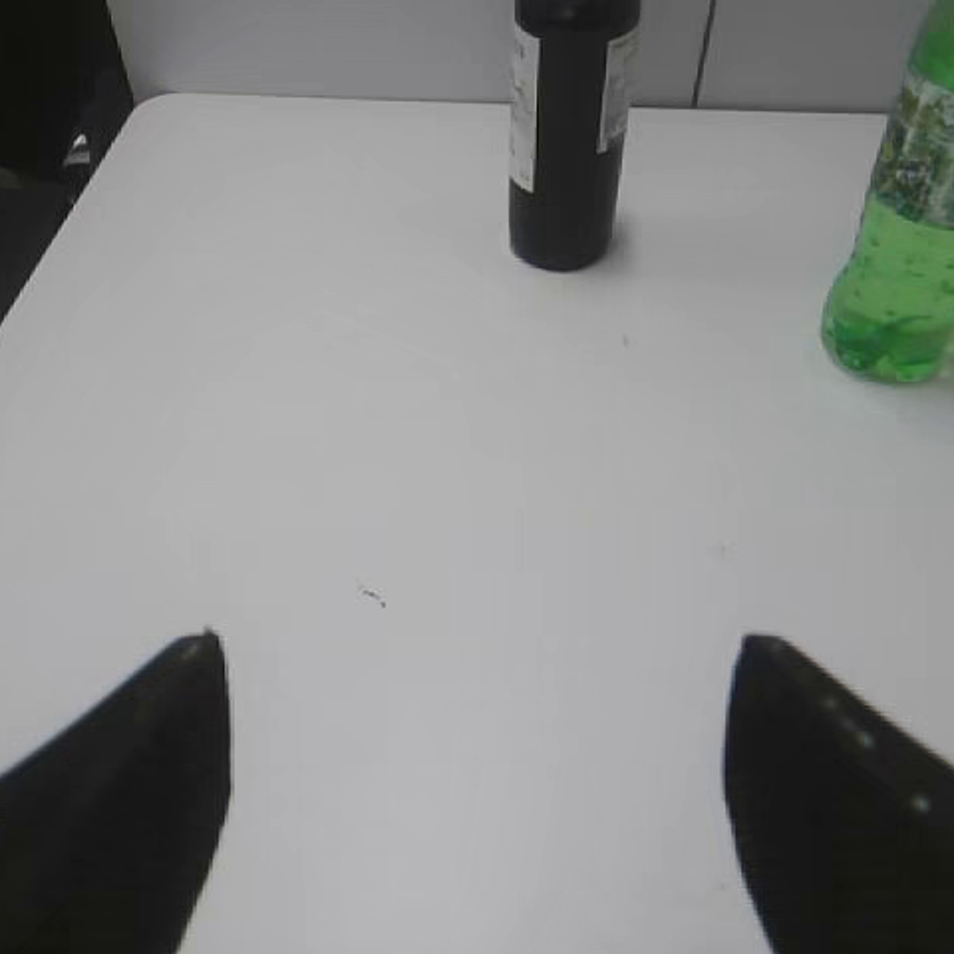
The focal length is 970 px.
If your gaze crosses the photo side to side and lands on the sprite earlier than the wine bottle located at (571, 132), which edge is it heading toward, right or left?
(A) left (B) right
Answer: A
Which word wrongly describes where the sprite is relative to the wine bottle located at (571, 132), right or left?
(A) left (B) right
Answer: A
